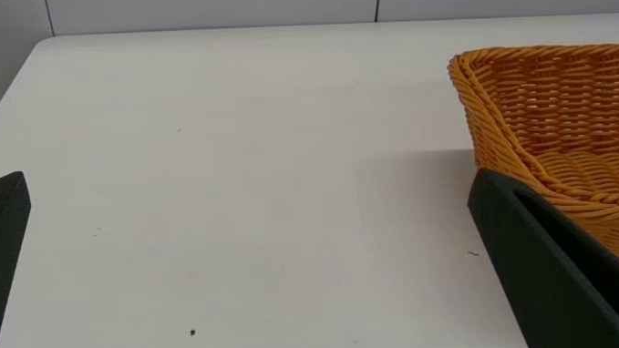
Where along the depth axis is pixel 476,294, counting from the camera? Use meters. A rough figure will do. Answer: about 0.40m
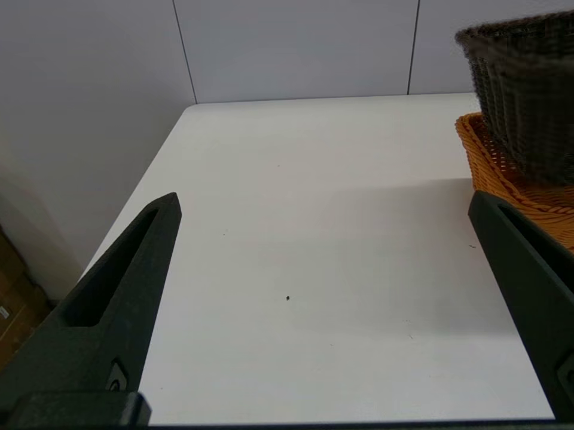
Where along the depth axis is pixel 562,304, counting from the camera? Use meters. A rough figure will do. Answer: about 0.08m
